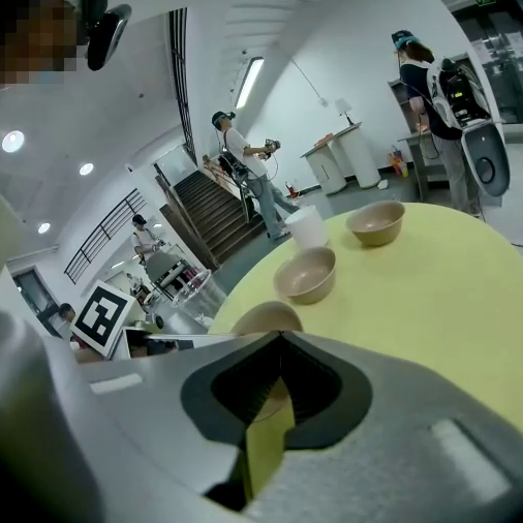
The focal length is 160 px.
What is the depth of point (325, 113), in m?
1.764
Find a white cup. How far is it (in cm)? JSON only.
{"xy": [306, 227], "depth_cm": 33.9}
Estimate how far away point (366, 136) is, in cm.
157.2
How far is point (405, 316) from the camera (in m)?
0.148
